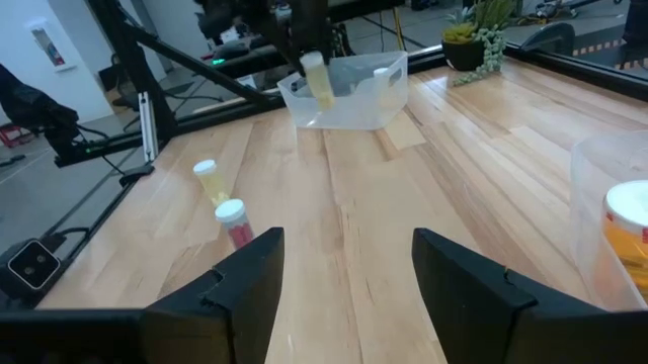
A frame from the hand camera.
(1) Between the surface at <538, 68> and the surface at <389, 173>, how far is it?
Solution: About 14.8 inches
(2) How far away from the viewer does the surface at <389, 173> sit?
Solution: About 15.5 inches
(3) In this picture, how far from the camera is the surface at <643, 54>?
Solution: About 94.1 inches
(4) What's the range from the camera to the surface at <512, 176>?
Solution: About 13.1 inches
(5) Identify whichever of the surface at <91, 123> and the surface at <538, 68> lies farther from the camera.
Solution: The surface at <91, 123>
(6) Is the surface at <100, 22> located more distant from the camera compared to the surface at <94, 258>? Write 1 for yes and 0 for no.
Solution: 1
